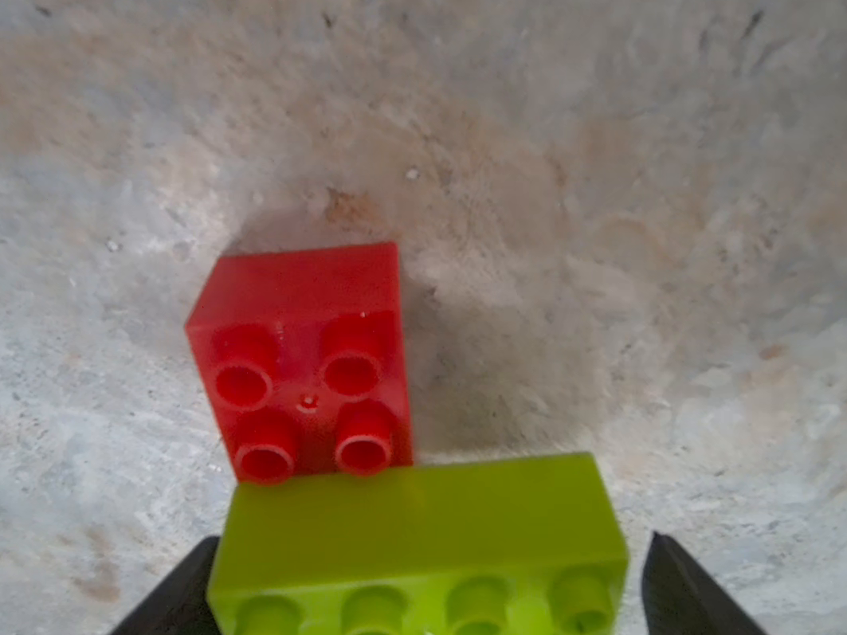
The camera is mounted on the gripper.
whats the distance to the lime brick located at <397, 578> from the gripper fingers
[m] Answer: The lime brick located at <397, 578> lies roughly 0.018 m from the fingertips.
